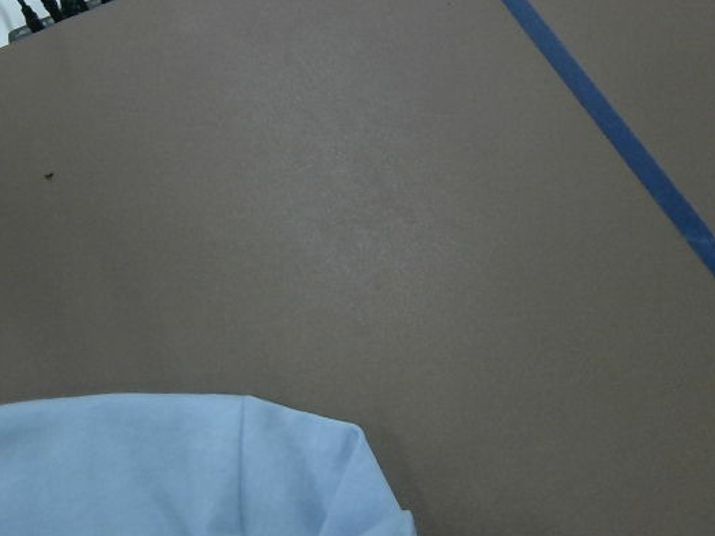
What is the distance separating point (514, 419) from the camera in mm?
217

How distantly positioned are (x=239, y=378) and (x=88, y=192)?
4.10 inches

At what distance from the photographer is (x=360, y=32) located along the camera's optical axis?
0.285 meters

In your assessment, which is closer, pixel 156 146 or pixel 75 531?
pixel 75 531

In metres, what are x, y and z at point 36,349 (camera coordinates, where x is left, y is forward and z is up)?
(0.120, 0.230, -0.030)

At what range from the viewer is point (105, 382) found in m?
0.225

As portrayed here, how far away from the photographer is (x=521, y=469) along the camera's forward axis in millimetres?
210

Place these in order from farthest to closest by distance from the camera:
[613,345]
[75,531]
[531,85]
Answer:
1. [531,85]
2. [613,345]
3. [75,531]

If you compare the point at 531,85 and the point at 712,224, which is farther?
the point at 531,85

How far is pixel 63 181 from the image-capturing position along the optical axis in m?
0.259

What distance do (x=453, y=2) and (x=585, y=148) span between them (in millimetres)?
93

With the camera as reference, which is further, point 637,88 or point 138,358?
point 637,88

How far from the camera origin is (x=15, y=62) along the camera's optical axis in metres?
0.285

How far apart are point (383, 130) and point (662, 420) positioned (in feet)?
0.490

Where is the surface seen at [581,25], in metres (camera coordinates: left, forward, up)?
(-0.098, 0.283, 0.107)

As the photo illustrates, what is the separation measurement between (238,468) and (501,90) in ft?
0.604

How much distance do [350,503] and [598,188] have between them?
0.501ft

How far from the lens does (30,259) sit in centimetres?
24.5

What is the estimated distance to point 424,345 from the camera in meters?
0.228

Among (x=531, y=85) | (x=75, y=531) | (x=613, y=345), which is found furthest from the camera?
(x=531, y=85)

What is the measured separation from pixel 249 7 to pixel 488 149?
132mm

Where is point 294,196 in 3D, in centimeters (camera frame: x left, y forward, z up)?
(2.5, 25.3, 2.9)

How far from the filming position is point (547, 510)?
0.672 ft
